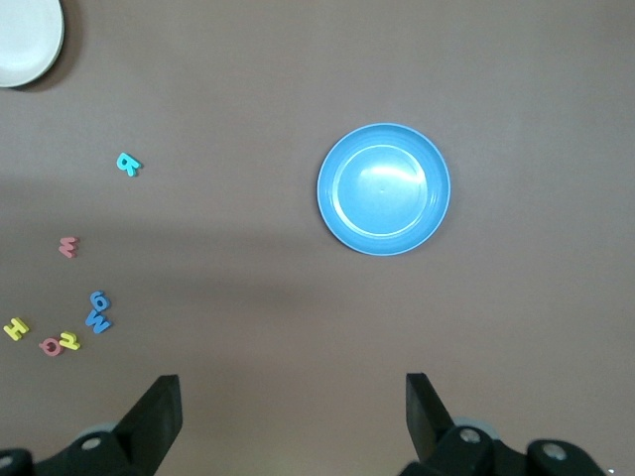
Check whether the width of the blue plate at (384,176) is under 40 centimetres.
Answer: Yes
